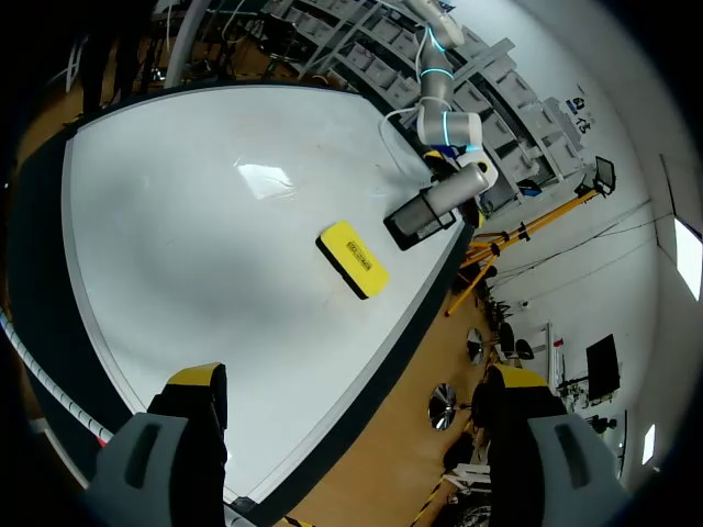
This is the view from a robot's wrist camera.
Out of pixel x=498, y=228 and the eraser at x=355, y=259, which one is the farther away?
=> Pixel x=498, y=228.
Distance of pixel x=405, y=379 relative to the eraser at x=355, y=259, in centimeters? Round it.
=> 127cm.
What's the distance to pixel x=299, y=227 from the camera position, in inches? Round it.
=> 12in.
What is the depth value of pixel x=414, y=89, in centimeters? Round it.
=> 153cm.
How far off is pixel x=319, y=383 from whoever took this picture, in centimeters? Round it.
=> 24cm.
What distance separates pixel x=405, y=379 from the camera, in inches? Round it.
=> 52in.
